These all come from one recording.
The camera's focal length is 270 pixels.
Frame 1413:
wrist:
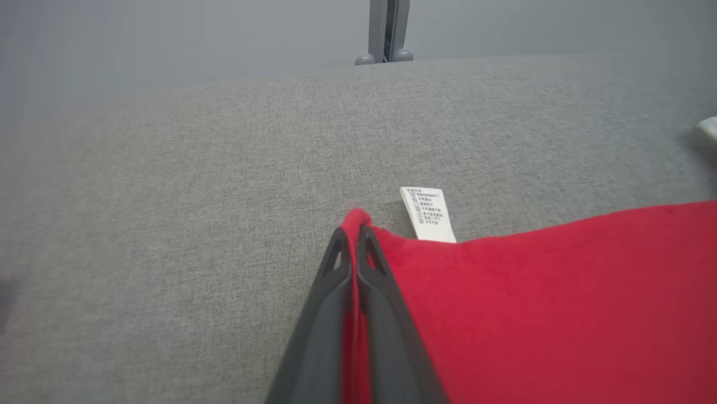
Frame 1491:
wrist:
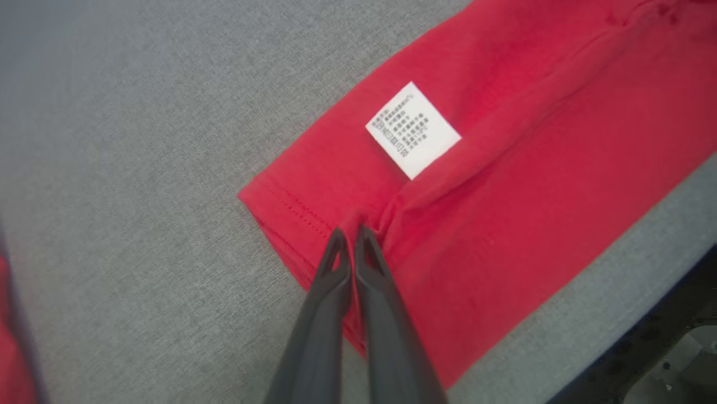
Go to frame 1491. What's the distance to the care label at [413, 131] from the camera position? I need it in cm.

The care label at [413, 131] sits about 11.4 centimetres away.

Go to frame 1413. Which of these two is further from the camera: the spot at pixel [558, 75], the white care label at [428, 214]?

The spot at pixel [558, 75], I'd say.

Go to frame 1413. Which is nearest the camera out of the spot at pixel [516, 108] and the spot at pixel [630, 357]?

the spot at pixel [630, 357]

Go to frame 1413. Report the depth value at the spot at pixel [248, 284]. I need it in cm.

12.9 centimetres.

